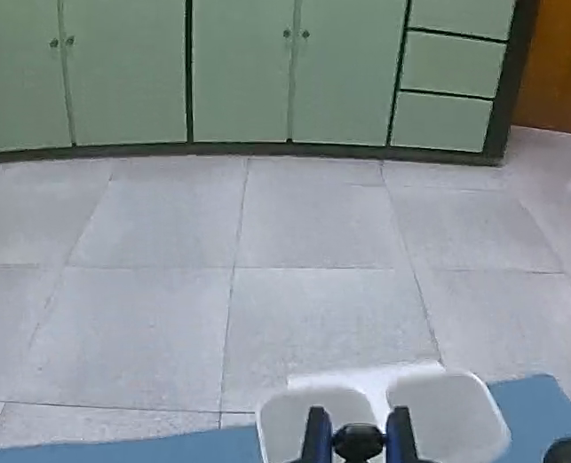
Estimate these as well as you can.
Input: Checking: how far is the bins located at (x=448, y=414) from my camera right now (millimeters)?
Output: The camera sees the bins located at (x=448, y=414) at a depth of 329 millimeters.
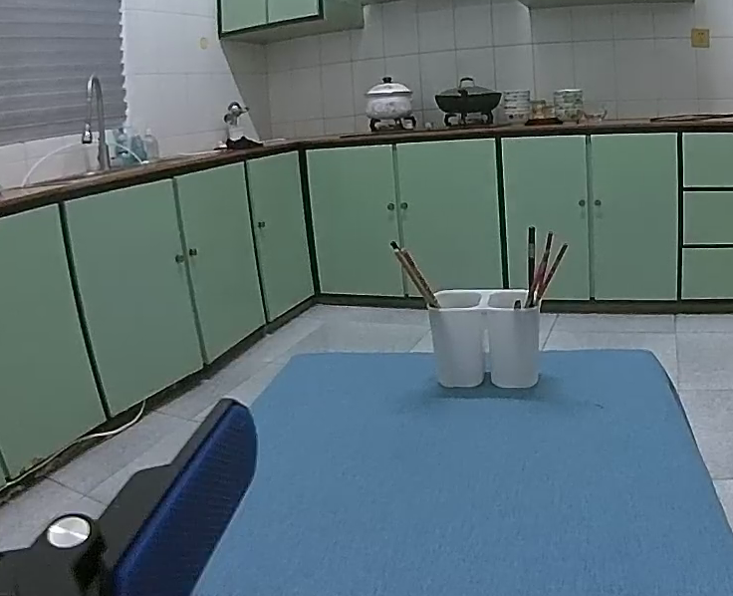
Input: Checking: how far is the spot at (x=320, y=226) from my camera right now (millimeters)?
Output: The camera sees the spot at (x=320, y=226) at a depth of 2896 millimeters.
